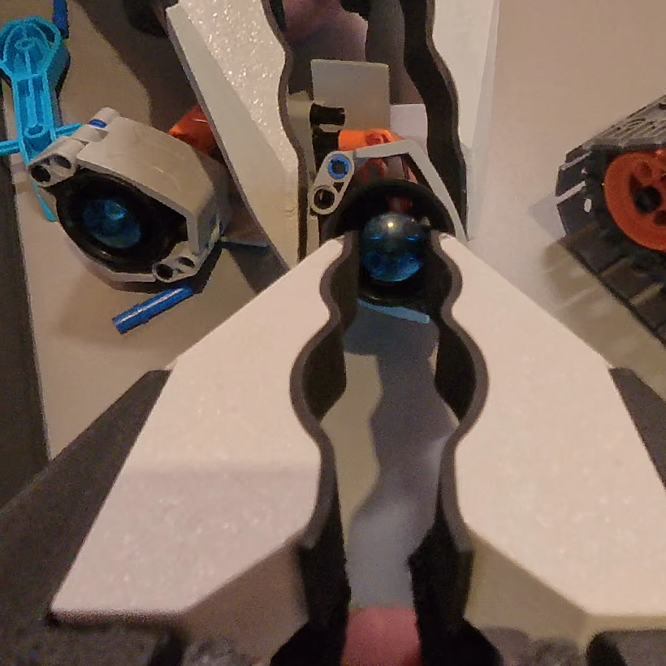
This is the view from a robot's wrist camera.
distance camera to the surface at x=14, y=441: 176 millimeters
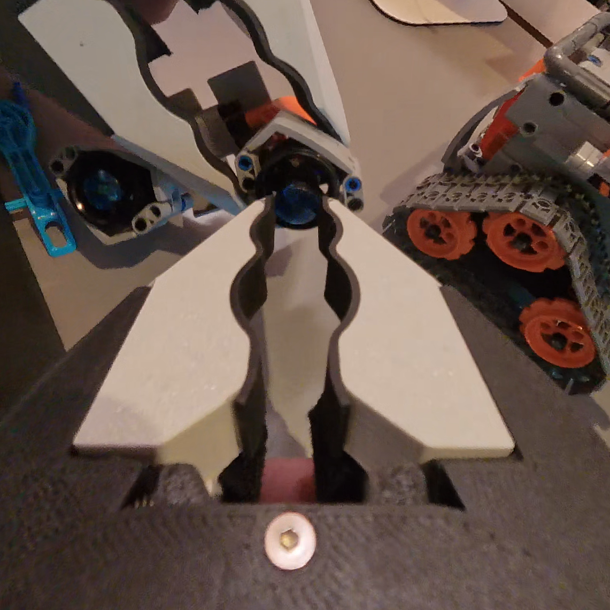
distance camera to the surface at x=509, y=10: 433 millimeters
